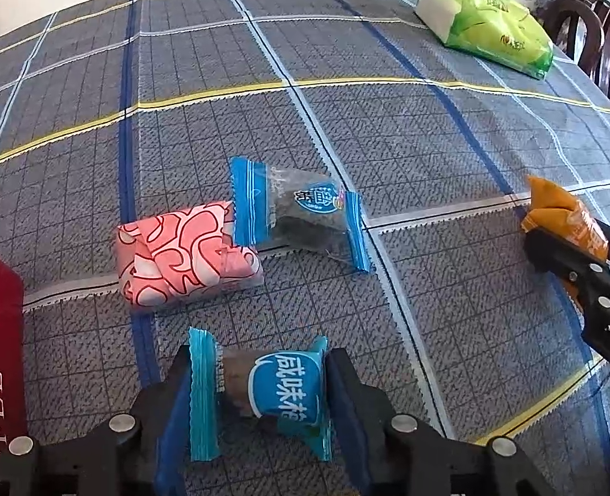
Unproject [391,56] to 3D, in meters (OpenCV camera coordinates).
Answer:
(0.073, -0.153, 0.245)

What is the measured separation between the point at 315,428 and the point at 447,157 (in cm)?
16.5

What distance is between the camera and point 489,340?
139mm

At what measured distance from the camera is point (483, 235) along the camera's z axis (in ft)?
0.549

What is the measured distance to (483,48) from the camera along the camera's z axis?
26.4 cm

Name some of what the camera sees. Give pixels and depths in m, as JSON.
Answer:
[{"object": "plaid tablecloth", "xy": [378, 137], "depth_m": 0.191}, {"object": "small teal-wrapped snack", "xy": [261, 393], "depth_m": 0.093}]

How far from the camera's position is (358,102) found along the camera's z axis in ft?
0.673

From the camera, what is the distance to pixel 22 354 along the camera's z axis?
0.107 meters

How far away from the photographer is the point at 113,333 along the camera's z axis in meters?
0.120

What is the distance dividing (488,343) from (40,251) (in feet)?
0.696

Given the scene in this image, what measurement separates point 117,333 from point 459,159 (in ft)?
0.661

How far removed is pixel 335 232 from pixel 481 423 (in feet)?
0.333

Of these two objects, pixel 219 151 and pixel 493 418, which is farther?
pixel 219 151

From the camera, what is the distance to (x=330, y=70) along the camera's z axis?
22.0cm

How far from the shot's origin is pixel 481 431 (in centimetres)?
11.9

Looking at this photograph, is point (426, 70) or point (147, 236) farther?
point (426, 70)

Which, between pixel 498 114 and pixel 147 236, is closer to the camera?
pixel 147 236

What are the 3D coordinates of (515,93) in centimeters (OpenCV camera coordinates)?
(19.6, -14.2, 25.7)
